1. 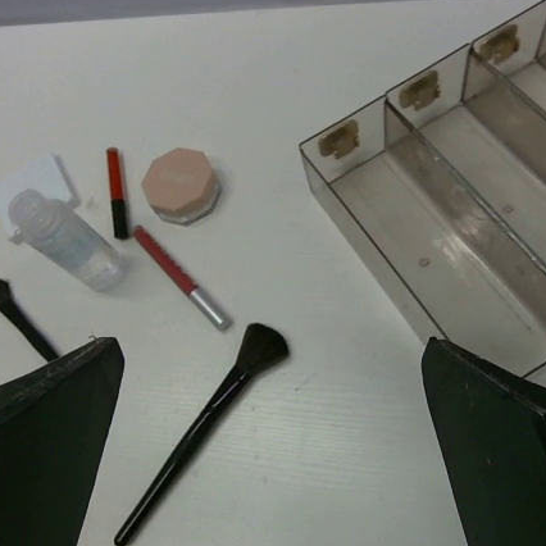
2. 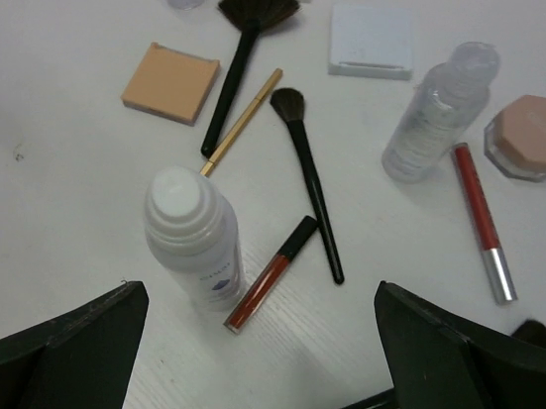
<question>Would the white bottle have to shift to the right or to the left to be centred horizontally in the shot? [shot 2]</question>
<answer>Left</answer>
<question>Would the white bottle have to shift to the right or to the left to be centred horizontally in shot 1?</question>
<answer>Right</answer>
